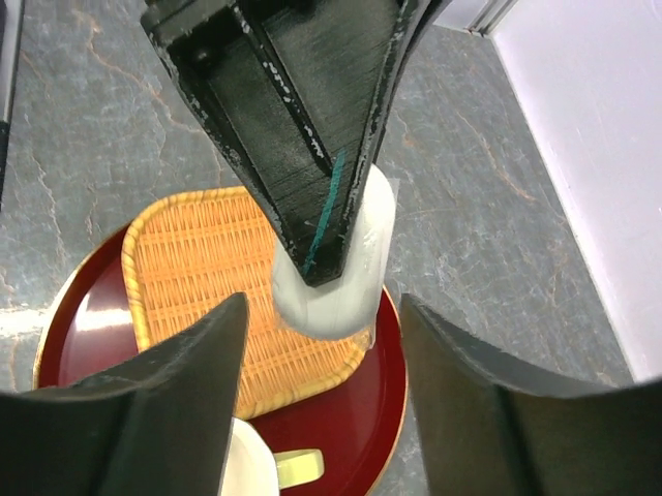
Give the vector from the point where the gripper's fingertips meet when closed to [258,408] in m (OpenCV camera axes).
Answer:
(-0.054, 0.106, 0.170)

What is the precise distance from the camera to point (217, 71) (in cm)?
11.0

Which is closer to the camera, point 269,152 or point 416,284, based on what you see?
point 269,152

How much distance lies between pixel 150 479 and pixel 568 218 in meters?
0.688

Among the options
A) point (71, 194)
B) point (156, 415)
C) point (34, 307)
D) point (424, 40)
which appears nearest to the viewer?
point (156, 415)

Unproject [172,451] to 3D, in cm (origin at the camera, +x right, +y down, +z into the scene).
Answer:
(-3.0, 3.9, 7.7)

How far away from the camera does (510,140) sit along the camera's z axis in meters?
0.643

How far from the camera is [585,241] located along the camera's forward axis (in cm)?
61.3

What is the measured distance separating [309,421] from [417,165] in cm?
34.7

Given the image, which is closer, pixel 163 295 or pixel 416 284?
pixel 163 295

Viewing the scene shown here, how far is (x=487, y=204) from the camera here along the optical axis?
1.843ft

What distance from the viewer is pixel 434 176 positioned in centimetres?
54.3

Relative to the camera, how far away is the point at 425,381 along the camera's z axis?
112 mm

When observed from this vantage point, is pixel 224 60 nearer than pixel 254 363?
Yes

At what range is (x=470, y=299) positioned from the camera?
483 millimetres

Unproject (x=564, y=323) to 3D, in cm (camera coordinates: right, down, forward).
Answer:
(30.9, 9.9, 52.7)

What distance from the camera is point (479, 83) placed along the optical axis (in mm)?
675

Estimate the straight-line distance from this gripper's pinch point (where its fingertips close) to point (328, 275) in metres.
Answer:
0.026

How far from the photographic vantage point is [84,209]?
13.96 inches

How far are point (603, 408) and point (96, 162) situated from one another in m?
0.425

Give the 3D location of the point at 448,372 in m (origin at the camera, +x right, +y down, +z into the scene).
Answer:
(0.027, 0.028, 0.092)

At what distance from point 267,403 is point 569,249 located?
0.501m

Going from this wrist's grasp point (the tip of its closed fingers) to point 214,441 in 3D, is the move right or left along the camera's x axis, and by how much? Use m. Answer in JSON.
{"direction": "left", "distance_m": 0.028}

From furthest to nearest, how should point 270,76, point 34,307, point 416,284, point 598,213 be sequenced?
point 598,213 > point 416,284 > point 34,307 > point 270,76

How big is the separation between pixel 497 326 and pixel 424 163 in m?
0.228

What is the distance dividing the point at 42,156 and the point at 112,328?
172 mm

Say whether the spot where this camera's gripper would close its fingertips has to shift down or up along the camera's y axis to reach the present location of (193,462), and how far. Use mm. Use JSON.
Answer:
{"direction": "down", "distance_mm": 27}
